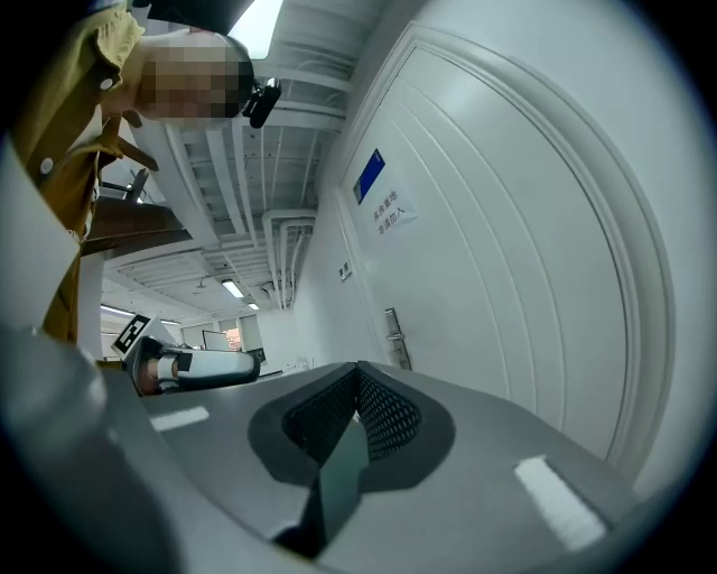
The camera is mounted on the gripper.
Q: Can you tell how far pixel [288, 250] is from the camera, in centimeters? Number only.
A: 238
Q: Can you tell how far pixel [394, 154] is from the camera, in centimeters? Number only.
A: 60
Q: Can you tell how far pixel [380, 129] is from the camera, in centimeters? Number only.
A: 64
